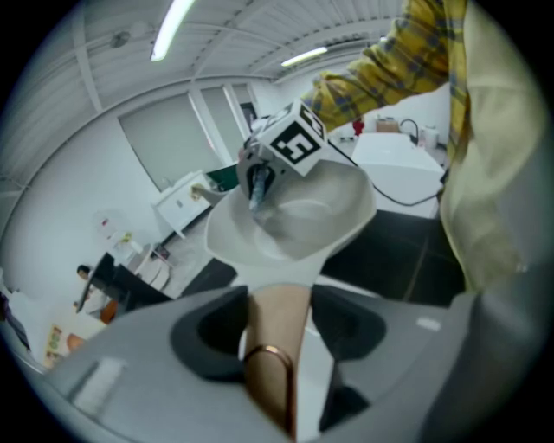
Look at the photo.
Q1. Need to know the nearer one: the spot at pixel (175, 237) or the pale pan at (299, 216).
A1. The pale pan at (299, 216)

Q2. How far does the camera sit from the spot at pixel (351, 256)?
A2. Approx. 204 millimeters

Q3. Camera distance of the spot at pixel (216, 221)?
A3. Approx. 249 millimeters

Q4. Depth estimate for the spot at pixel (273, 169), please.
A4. Approx. 234 millimeters

